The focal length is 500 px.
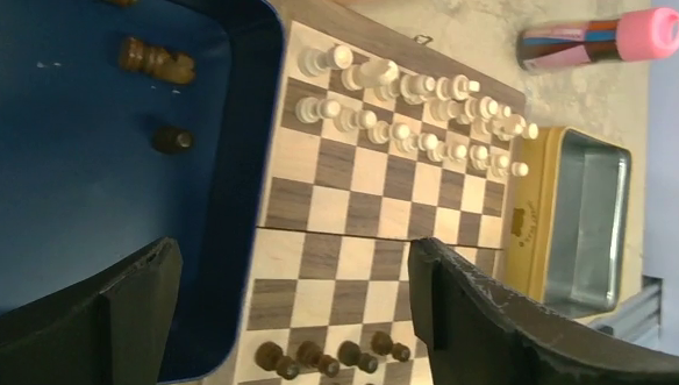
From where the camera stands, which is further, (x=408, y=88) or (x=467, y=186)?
(x=467, y=186)

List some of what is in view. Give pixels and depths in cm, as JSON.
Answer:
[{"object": "board", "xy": [347, 186], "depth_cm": 32.4}, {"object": "tray", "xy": [48, 230], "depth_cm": 23.4}, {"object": "tin", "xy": [588, 220], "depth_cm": 59.5}]

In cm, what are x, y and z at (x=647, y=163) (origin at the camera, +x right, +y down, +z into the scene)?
(47.9, -4.6, 78.4)

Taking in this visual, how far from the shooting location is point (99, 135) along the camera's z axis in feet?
0.801

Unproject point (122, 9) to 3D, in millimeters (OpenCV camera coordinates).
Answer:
(-110, -92, 244)

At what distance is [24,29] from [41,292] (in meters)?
0.122

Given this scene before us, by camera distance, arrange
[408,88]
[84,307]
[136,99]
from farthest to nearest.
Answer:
1. [408,88]
2. [136,99]
3. [84,307]

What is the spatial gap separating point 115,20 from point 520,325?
239 millimetres

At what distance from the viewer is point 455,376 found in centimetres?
11.1

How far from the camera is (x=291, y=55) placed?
28.7 centimetres

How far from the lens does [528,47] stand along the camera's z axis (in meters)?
0.480

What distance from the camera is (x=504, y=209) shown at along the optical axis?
450 mm

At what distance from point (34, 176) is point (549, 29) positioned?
0.440 meters

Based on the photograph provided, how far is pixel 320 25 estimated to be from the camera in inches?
11.78

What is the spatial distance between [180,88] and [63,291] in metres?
0.189

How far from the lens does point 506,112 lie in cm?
36.5

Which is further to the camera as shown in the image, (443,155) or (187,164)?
(443,155)

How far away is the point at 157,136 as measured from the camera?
0.257 metres
